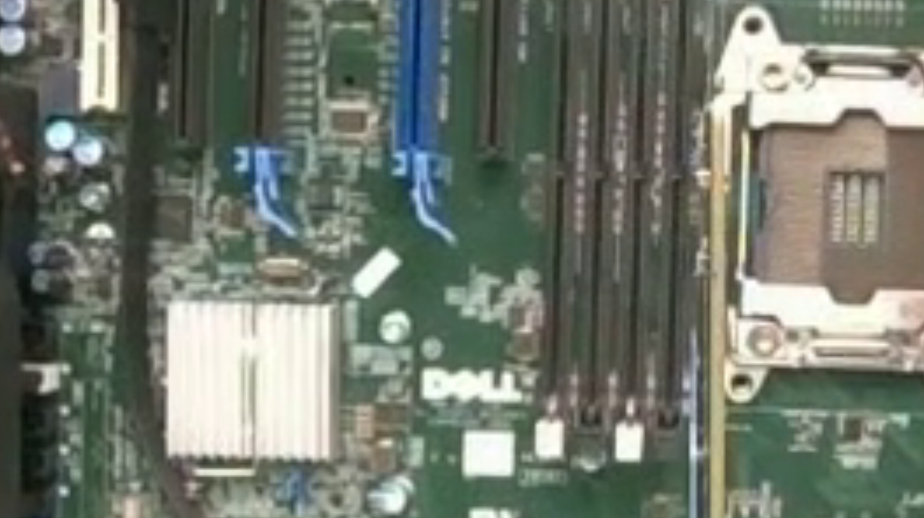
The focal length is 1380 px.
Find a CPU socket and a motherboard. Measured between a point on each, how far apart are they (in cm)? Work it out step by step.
CPU socket: at (866, 169), depth: about 36.3 cm
Motherboard: at (677, 134), depth: about 36.5 cm
Difference across the image: about 5.1 cm
Depth difference = 36.5 - 36.3 = 0.2 cm
Distance = sqrt(difference across the image^2 + depth difference^2) = sqrt(5.1^2 + 0.2^2) = 5.1 cm
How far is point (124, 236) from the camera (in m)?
0.36
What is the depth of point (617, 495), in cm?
37.2
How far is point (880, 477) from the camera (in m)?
0.37
